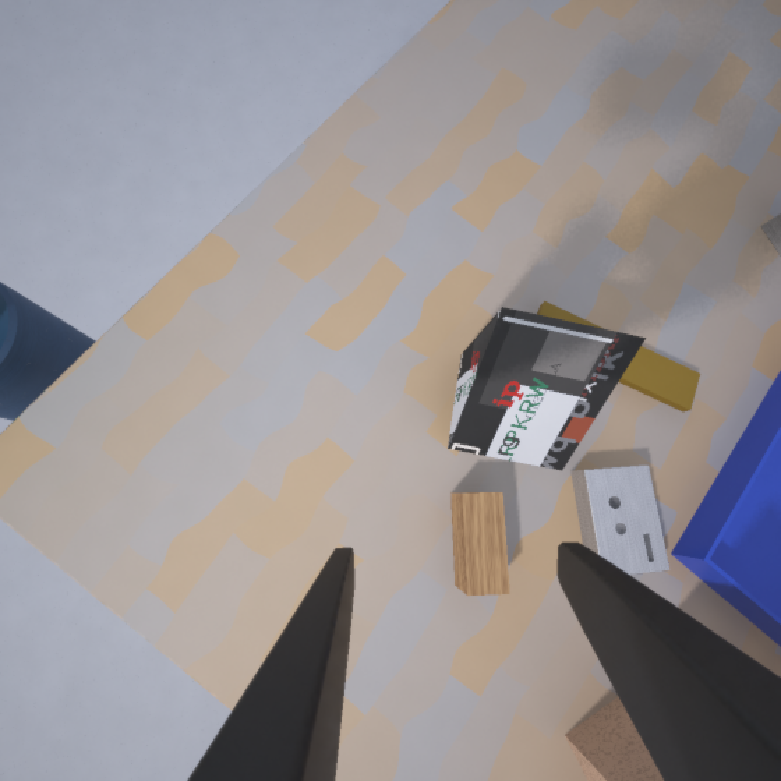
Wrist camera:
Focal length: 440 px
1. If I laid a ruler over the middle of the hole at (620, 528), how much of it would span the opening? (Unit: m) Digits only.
0.008
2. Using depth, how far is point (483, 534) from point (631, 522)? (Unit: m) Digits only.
0.108
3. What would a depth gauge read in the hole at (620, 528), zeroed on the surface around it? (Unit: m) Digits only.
0.006
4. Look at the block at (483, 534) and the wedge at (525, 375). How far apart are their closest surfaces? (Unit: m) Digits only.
0.025
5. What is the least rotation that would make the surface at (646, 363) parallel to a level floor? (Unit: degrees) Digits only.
0
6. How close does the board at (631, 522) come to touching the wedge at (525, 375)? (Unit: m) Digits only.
0.006
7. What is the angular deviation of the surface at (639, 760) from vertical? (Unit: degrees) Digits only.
0
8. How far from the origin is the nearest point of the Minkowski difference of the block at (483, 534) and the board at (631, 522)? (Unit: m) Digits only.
0.065
